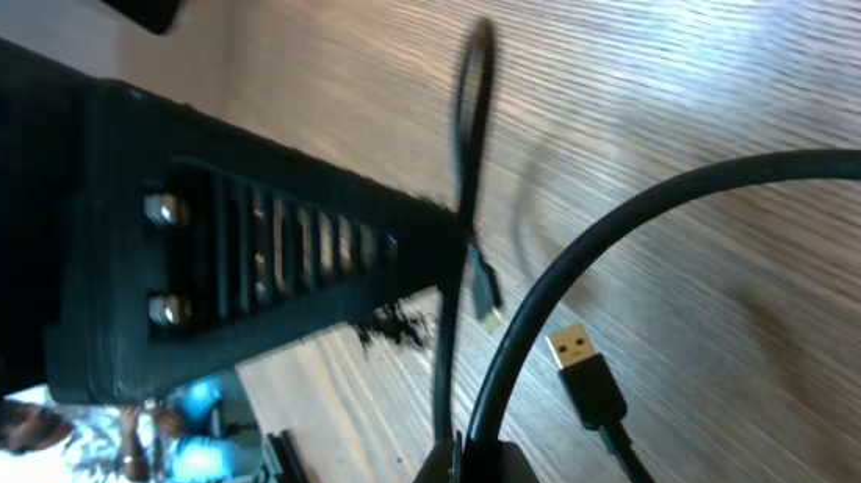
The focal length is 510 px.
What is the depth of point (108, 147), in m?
0.09
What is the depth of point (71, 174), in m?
0.09
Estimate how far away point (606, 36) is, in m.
0.20
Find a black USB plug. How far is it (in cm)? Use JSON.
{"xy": [587, 377], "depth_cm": 12.0}
